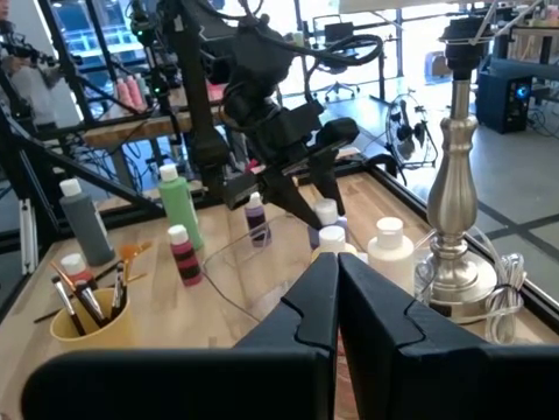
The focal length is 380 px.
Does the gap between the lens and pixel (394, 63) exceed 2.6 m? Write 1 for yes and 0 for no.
1
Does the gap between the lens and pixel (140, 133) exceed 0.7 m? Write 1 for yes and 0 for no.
1
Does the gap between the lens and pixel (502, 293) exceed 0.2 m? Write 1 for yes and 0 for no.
1
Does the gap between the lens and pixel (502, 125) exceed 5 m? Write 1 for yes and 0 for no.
0
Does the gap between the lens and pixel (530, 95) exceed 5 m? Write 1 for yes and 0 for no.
0
